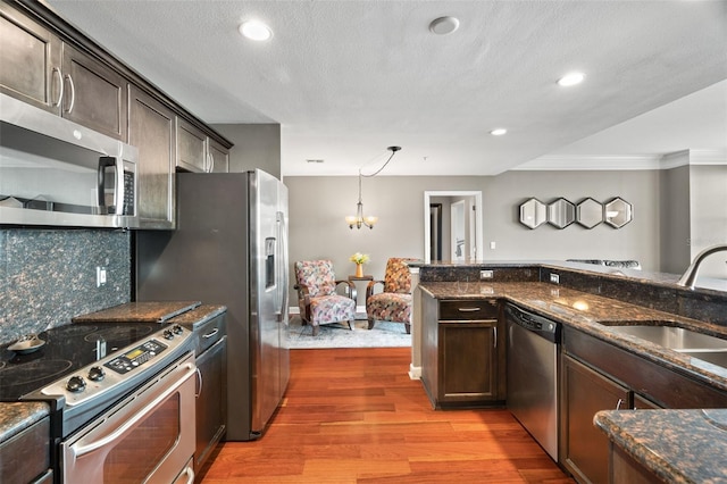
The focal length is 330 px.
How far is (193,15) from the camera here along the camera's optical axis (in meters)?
1.55

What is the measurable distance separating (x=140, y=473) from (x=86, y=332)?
0.73 m

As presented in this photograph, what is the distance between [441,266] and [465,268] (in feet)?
0.80

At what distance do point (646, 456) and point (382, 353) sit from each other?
338 cm

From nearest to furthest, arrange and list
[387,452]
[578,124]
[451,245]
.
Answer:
1. [387,452]
2. [578,124]
3. [451,245]

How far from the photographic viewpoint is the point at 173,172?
7.11ft

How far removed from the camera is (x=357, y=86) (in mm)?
2275

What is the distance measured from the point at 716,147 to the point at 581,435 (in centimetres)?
547

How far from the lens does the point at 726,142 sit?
4445 mm

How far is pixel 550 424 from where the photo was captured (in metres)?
1.93

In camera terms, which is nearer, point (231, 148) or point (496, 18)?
point (496, 18)

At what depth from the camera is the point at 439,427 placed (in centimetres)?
236

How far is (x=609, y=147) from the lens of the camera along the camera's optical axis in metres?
4.86

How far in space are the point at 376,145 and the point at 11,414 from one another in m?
3.53

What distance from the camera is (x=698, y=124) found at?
3771 millimetres

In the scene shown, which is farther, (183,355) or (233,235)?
(233,235)

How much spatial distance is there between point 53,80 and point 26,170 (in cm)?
43

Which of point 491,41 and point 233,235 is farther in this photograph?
point 233,235

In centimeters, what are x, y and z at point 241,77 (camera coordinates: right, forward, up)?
(-79, 216, 107)

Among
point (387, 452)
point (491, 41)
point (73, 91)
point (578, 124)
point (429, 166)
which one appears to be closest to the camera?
point (73, 91)

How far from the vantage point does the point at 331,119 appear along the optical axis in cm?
294

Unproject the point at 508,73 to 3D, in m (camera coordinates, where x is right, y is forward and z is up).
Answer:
(0.92, 2.10, 1.07)

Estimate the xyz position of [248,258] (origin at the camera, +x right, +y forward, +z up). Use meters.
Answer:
(-0.76, 2.19, -0.11)
